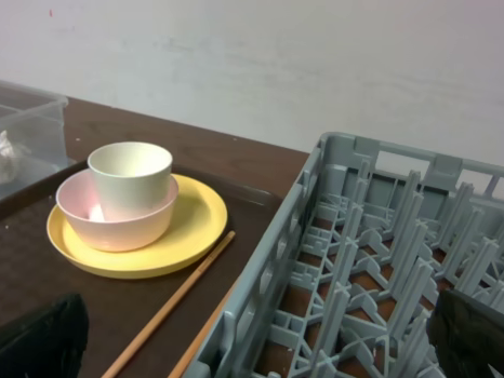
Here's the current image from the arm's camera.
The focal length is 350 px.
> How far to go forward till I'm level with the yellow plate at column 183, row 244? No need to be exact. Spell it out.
twenty-four centimetres
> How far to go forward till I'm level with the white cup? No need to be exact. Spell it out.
twenty-six centimetres
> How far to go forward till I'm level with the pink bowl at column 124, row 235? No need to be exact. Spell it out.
twenty-one centimetres
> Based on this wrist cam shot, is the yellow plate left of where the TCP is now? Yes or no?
yes
